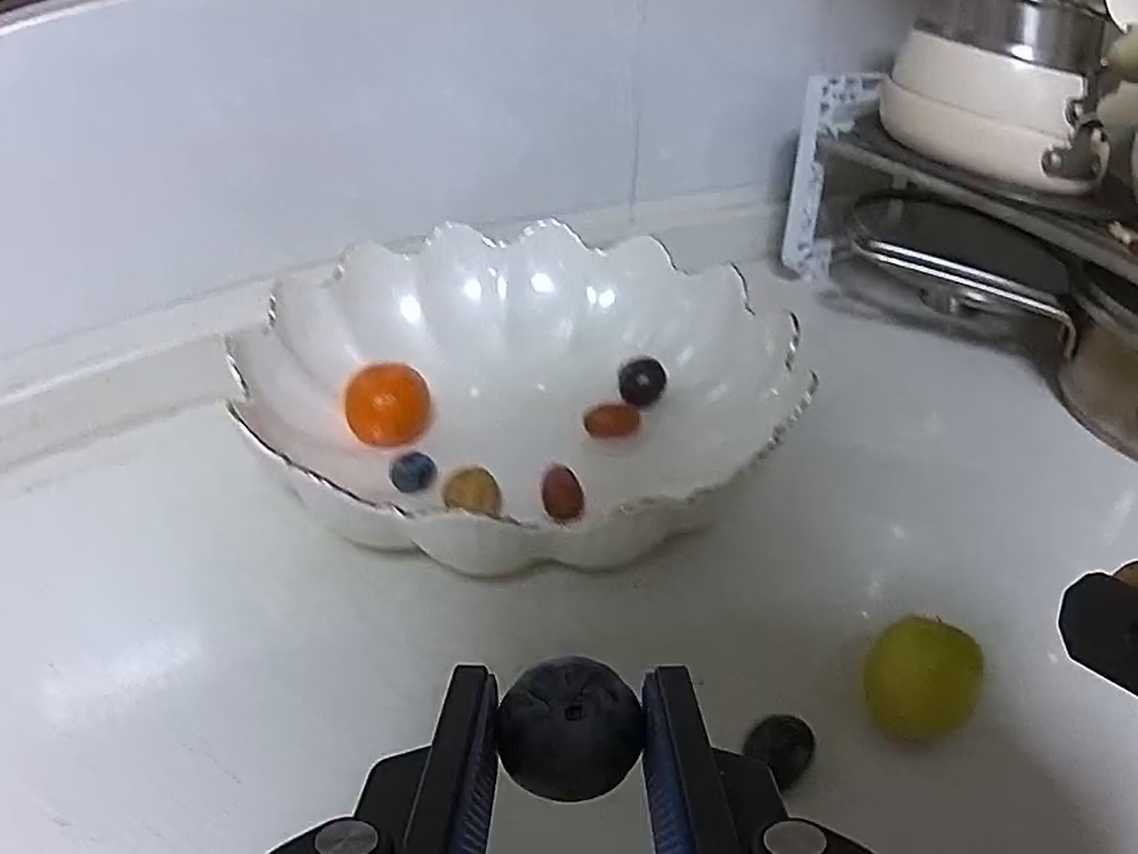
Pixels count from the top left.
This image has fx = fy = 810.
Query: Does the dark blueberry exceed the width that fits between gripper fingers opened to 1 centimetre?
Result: yes
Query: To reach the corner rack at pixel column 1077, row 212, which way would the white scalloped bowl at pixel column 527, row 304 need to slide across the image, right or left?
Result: right
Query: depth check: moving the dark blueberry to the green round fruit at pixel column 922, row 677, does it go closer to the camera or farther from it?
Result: farther
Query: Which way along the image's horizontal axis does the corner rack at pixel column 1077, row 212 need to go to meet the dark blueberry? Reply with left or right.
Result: left
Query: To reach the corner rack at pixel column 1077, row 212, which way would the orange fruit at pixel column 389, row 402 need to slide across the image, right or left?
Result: right
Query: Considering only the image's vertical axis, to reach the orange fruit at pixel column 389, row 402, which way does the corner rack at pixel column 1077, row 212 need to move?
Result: down
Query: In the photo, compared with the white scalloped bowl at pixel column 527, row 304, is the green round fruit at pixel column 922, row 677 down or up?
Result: down
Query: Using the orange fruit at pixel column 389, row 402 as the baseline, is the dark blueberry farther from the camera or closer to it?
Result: closer
